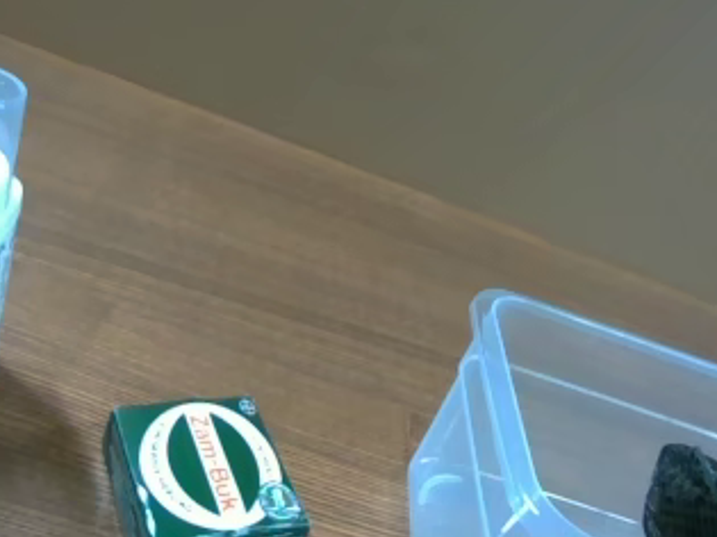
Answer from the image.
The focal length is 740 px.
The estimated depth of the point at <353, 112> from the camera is 606 mm.
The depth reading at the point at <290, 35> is 573 mm.
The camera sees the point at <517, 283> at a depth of 572 mm.
